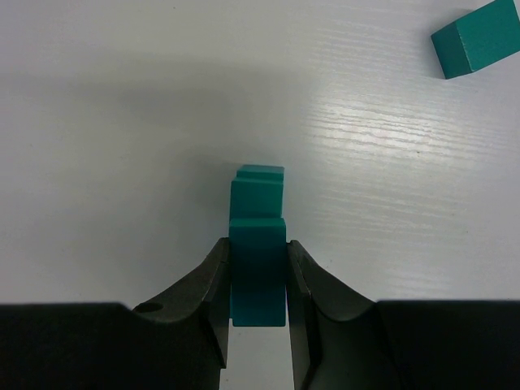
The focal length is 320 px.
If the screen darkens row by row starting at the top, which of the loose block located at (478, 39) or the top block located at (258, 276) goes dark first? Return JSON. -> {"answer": "the loose block"}
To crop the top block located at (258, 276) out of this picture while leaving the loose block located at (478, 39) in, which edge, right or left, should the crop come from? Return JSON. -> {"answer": "left"}
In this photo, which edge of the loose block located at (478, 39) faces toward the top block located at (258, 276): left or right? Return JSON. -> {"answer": "left"}
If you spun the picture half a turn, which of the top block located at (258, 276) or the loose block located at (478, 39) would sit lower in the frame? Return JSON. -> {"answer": "the loose block"}
